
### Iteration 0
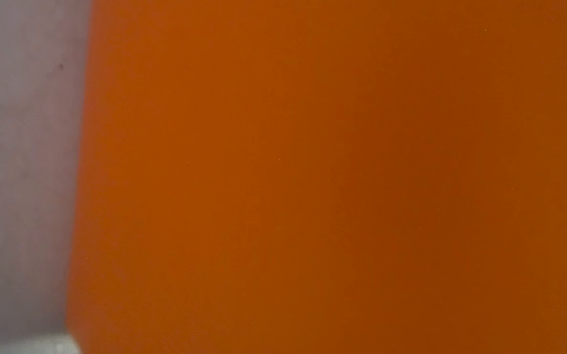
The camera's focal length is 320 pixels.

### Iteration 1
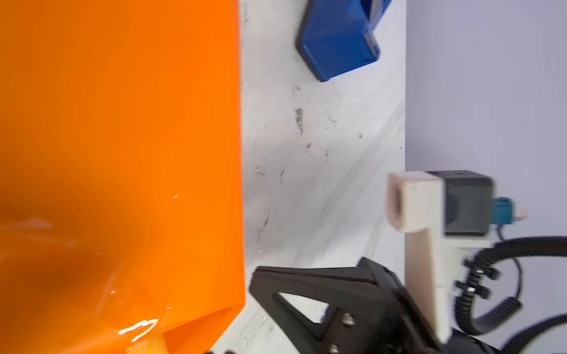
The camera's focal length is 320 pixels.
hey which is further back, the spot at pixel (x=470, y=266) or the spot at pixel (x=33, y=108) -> the spot at pixel (x=470, y=266)
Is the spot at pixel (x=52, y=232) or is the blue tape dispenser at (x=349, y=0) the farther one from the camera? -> the blue tape dispenser at (x=349, y=0)
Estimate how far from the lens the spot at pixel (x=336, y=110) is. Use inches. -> 17 inches

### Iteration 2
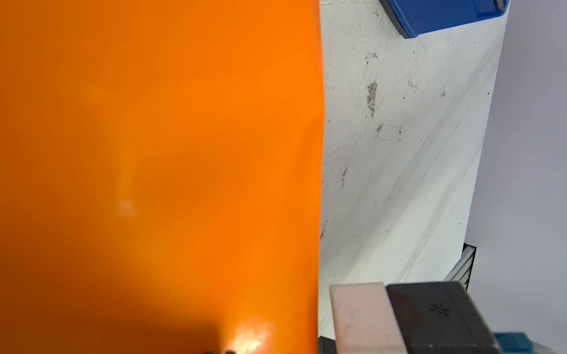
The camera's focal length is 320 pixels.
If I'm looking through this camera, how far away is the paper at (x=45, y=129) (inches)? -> 2 inches
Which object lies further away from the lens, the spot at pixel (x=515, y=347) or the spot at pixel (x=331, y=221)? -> the spot at pixel (x=331, y=221)
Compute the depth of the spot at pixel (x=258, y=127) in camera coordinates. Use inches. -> 3 inches
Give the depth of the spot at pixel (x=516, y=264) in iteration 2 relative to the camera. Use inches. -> 26 inches
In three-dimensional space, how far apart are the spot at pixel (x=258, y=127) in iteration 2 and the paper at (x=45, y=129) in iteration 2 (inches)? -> 2 inches
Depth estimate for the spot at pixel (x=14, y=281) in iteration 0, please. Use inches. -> 2 inches
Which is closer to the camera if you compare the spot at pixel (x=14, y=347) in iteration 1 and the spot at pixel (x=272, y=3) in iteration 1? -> the spot at pixel (x=14, y=347) in iteration 1
